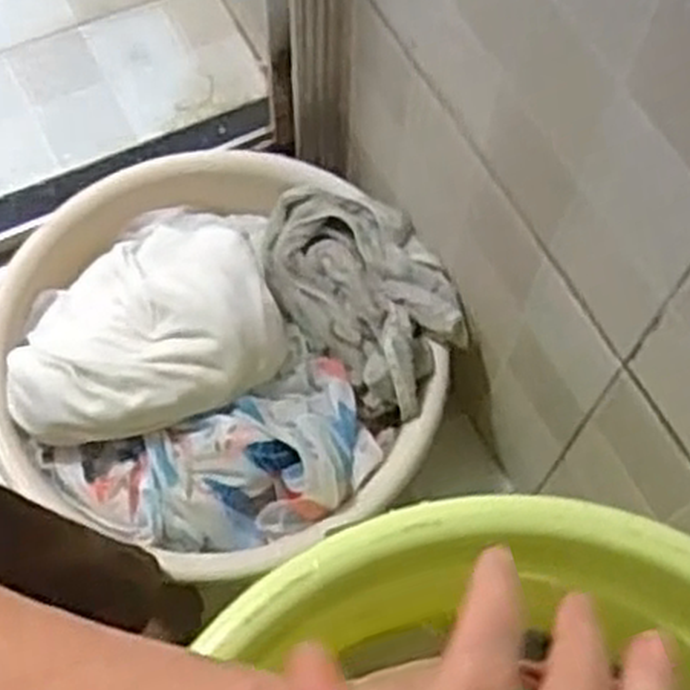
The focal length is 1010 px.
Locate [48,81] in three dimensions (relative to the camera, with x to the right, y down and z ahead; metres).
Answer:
(-0.269, -0.239, 0.917)

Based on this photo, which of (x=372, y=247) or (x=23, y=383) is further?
(x=372, y=247)

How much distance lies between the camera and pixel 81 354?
661mm

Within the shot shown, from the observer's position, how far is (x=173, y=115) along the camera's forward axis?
3.012ft

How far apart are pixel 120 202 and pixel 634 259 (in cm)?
43.0

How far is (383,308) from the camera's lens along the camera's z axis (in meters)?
0.711

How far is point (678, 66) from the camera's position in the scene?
38.4 centimetres

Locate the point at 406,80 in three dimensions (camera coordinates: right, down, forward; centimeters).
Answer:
(4.5, -19.4, 72.5)

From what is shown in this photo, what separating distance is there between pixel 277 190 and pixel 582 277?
0.326m

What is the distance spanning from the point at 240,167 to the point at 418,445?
0.846 feet

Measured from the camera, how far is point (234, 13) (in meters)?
0.971

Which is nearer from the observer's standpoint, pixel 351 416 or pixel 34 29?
pixel 351 416

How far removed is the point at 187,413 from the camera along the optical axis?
0.668 meters

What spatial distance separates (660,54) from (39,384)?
0.442 m

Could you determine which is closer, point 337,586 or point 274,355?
point 337,586

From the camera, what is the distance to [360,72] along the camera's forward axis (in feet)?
2.440

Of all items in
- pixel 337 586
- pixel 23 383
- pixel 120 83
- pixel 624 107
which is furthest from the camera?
pixel 120 83

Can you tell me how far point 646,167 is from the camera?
43.7 cm

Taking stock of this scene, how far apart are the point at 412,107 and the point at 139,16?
0.365 metres

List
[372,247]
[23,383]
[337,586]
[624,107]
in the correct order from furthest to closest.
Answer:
[372,247]
[23,383]
[337,586]
[624,107]

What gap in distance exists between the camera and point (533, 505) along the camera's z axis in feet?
1.516

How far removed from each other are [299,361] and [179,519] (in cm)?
13.2

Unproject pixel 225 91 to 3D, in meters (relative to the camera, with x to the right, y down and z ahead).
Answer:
(-0.111, -0.236, 0.931)
